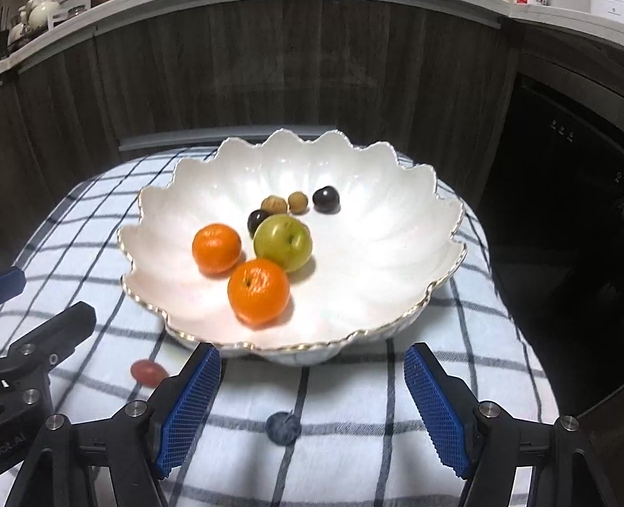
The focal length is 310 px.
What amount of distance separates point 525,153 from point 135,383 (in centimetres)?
73.8

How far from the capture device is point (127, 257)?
0.204 m

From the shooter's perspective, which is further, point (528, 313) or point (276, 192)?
point (528, 313)

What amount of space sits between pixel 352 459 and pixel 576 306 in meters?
0.485

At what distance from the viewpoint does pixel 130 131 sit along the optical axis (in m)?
0.666

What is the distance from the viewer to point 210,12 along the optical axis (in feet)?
1.567

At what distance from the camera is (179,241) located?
274mm

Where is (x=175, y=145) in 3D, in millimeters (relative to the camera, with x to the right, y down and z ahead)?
(-345, -277, 698)

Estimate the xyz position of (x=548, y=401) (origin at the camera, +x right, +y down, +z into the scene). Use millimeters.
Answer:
(186, 115, 168)

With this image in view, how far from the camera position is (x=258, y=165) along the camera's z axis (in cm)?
34.5

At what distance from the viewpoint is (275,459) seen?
0.512ft

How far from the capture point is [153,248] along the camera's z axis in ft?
0.794

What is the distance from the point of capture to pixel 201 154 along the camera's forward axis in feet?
1.477

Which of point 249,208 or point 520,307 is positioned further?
point 520,307

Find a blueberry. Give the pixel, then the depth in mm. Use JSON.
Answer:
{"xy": [283, 427], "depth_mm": 163}

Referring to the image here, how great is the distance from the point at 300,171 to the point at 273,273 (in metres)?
0.175

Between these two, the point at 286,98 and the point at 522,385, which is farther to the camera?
the point at 286,98

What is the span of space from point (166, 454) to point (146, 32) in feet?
2.552
